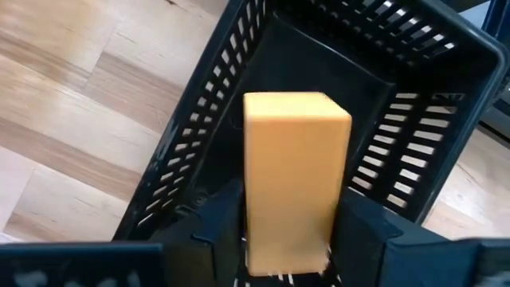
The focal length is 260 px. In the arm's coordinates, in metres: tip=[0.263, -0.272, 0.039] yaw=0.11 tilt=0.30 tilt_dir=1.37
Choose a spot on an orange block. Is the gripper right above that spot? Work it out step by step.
Orange block: at (293, 179)
Where the gripper would land: (285, 188)
Error right in the picture ≈ -0.003 m
Error up in the picture ≈ 0.010 m
Picture right, in the arm's axes = (cos(yaw), sin(yaw)) = (cos(0.11), sin(0.11)) = (0.994, 0.110)
Picture up, in the arm's axes = (-sin(yaw), cos(yaw)) = (-0.110, 0.994)
Move = error right × picture right + error up × picture up = -0.003 × (0.994, 0.110) + 0.010 × (-0.110, 0.994) = (-0.004, 0.010) m
Target = tip + move = (0.263, -0.272) + (-0.004, 0.010) = (0.259, -0.262) m
Length of the move = √((-0.004)² + 0.010²) = 0.011 m
Lined up (within 0.02 m)? 0.011 < 0.02, so yes
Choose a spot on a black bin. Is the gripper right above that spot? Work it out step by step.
Black bin: at (414, 88)
Where the gripper would land: (285, 188)
Error right in the picture ≈ 0.076 m
Error up in the picture ≈ 0.046 m
Picture right, in the arm's axes = (cos(yaw), sin(yaw)) = (cos(0.11), sin(0.11)) = (0.994, 0.110)
Picture up, in the arm's axes = (-sin(yaw), cos(yaw)) = (-0.110, 0.994)
Move = error right × picture right + error up × picture up = 0.076 × (0.994, 0.110) + 0.046 × (-0.110, 0.994) = (0.070, 0.054) m
Target = tip + move = (0.263, -0.272) + (0.070, 0.054) = (0.333, -0.218) m
Length of the move = √(0.070² + 0.054²) = 0.088 m
Lined up (within 0.02 m)? 0.088 ≥ 0.02, so no
